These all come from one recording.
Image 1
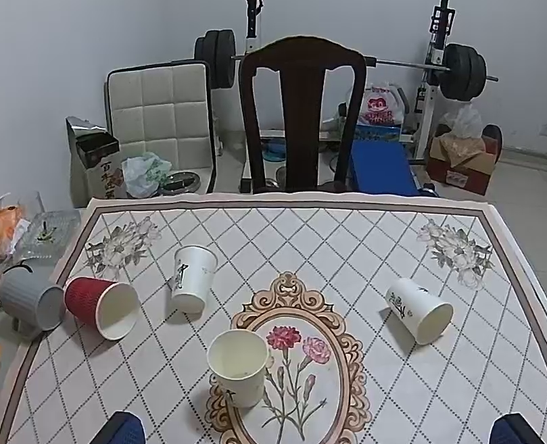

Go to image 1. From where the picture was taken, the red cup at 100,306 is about 545 millimetres away.
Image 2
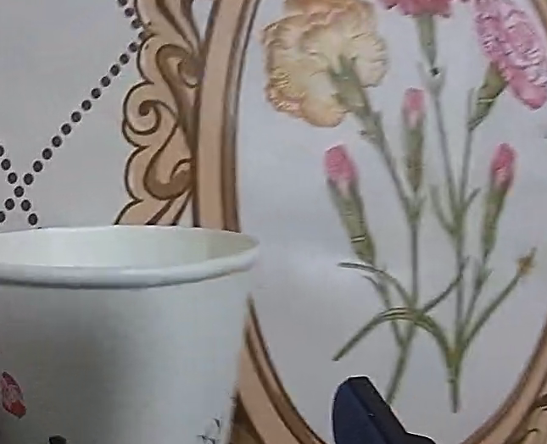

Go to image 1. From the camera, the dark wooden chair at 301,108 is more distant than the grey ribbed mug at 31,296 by 807 millimetres.
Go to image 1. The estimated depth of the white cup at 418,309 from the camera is 541 millimetres.
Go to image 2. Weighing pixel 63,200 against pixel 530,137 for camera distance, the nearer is pixel 63,200.
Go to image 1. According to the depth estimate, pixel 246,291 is 657 millimetres from the camera.
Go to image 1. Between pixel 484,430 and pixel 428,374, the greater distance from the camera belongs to pixel 428,374.
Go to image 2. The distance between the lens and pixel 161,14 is 154 millimetres.
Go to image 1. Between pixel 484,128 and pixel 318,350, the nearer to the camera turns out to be pixel 318,350.
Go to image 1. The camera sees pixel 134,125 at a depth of 1516 millimetres.
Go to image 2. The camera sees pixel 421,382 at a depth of 172 millimetres.
